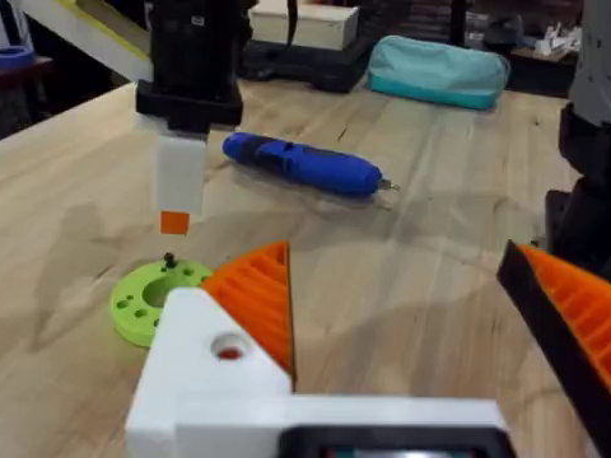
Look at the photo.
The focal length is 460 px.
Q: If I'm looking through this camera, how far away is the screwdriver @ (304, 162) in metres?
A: 0.544 m.
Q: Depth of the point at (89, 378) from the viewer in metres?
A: 0.325 m.
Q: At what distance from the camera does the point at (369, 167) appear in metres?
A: 0.527 m.
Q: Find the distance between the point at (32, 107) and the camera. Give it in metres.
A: 2.042 m.
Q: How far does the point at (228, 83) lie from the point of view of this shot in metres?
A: 0.301 m.
